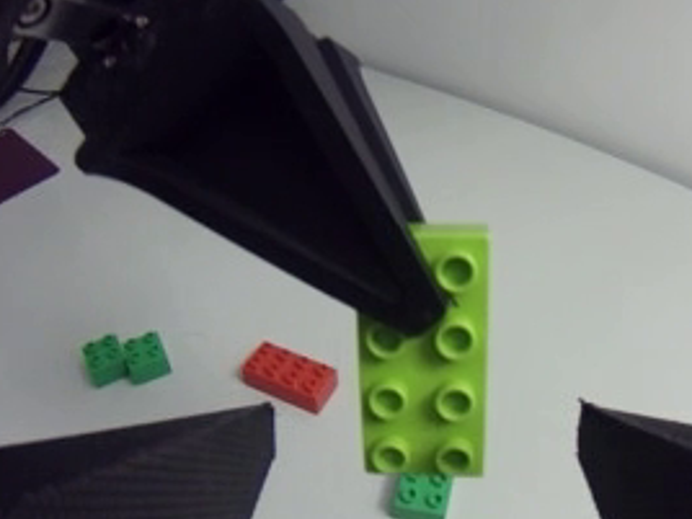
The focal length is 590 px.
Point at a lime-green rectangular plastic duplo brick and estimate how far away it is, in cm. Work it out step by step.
Location: (435, 391)
Opposite edges: (359, 346), (488, 350)
Span in pixels = √((488 − 359)² + (350 − 346)²) = 129 px
True span ≈ 3.0 cm
Depth = focal length × true span ÷ span in pixels = 590 × 3.0 ÷ 129 = 13.7 cm
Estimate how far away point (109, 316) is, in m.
0.456
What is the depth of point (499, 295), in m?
0.515
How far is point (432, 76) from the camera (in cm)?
90.0
